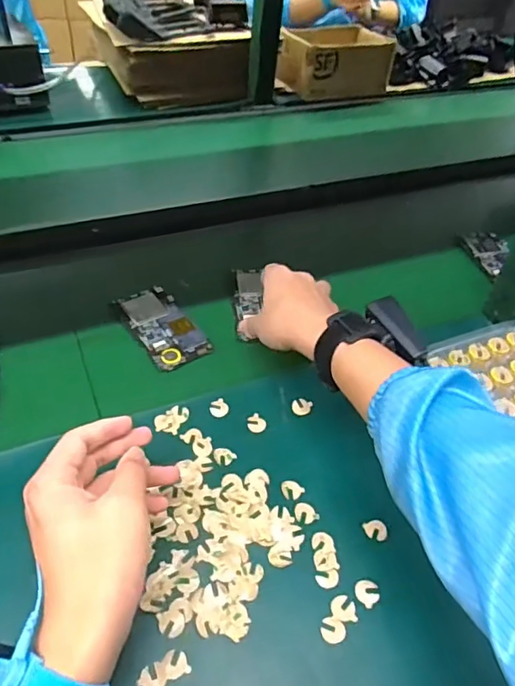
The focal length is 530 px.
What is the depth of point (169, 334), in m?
0.588
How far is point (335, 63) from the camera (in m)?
1.050
